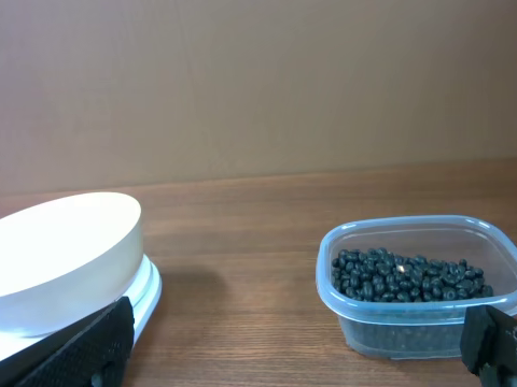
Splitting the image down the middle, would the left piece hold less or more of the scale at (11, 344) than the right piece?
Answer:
More.
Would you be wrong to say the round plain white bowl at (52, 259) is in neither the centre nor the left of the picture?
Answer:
Yes.
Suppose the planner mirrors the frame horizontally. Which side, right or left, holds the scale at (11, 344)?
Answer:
Right.
